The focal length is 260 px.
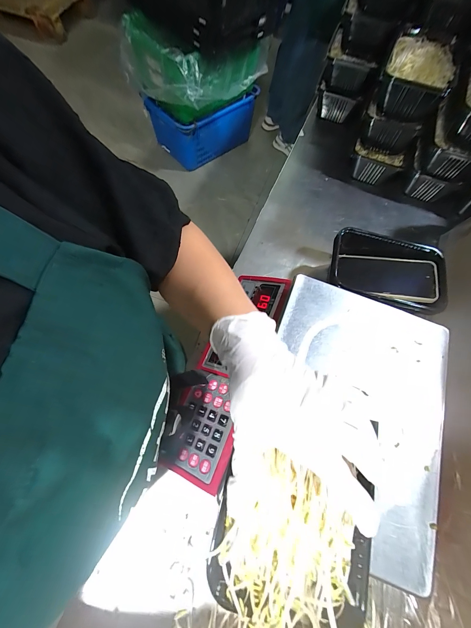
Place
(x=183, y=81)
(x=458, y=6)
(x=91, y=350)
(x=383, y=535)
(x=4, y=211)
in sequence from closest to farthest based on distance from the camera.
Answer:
(x=4, y=211)
(x=91, y=350)
(x=383, y=535)
(x=458, y=6)
(x=183, y=81)

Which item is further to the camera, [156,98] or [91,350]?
[156,98]

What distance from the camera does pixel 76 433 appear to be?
0.160 m

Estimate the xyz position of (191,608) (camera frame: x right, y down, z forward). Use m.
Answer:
(-0.053, 0.356, 0.319)

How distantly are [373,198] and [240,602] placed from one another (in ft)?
2.225

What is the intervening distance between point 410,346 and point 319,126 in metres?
0.609

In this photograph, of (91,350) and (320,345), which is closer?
(91,350)

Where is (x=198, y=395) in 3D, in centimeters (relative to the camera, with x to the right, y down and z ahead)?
(-5.2, 11.2, 36.4)

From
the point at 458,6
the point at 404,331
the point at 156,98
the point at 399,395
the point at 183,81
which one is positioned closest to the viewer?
the point at 399,395

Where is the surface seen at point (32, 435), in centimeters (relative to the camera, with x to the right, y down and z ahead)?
(-10.8, 6.5, 14.1)

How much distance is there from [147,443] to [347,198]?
60.4 cm

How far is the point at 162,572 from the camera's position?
0.328 meters

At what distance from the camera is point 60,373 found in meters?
0.160

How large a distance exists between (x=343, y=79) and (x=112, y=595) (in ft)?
3.215

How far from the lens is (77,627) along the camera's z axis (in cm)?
30.2

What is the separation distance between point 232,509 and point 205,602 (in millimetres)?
235

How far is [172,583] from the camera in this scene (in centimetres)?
32.3

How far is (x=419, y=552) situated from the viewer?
0.856ft

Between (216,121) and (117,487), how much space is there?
183.7 centimetres

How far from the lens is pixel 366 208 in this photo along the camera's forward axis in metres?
0.572

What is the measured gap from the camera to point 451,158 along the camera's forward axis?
0.484m

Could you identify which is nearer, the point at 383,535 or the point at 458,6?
the point at 383,535

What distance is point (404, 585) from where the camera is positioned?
25.3cm
